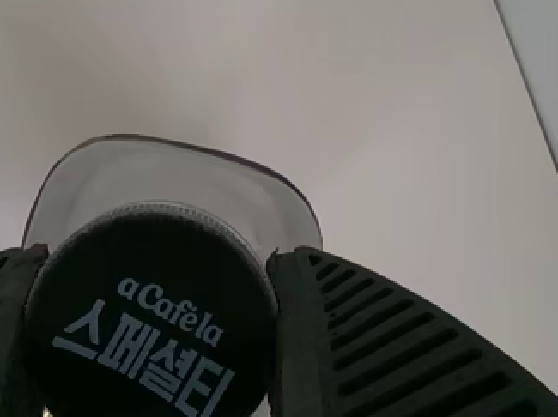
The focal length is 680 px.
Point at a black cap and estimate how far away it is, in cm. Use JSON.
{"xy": [151, 309], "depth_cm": 9.8}
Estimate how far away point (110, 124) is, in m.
0.302
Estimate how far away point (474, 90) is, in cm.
30.9
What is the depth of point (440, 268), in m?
0.305
